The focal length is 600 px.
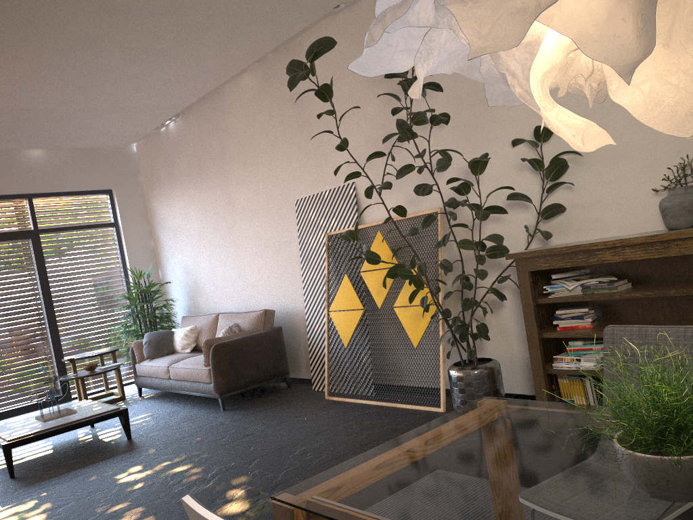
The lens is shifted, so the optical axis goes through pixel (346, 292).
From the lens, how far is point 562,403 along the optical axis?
80.4 inches

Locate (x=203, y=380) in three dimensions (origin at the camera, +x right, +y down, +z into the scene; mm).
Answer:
(-1497, 911, 6268)

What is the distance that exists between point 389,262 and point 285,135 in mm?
2249

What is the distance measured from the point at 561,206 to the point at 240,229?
4.21 meters

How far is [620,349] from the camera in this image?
2.17 meters

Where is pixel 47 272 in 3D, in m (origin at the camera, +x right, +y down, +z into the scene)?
(-4.14, -0.28, 8.28)

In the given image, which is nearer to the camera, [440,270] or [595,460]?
[595,460]

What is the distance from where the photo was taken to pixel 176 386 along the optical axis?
6.77 m

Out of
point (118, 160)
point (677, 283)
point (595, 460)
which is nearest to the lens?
point (595, 460)

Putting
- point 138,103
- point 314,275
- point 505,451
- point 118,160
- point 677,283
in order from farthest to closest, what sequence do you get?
point 118,160 → point 138,103 → point 314,275 → point 677,283 → point 505,451

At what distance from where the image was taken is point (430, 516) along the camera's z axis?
4.50ft

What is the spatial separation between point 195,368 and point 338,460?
9.38 feet

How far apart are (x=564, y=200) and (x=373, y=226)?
1841mm

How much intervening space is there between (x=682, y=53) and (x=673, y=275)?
2950 mm

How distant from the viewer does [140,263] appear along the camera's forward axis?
9040mm

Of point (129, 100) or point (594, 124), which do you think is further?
point (129, 100)

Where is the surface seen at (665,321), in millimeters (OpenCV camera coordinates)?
(1950, 177, 3661)

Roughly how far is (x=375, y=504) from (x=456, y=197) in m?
3.65

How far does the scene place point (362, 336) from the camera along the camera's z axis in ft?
18.7

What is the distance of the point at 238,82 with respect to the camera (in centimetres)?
680

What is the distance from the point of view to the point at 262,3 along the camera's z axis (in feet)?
15.6

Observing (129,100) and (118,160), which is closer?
(129,100)

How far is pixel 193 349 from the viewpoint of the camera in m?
7.68
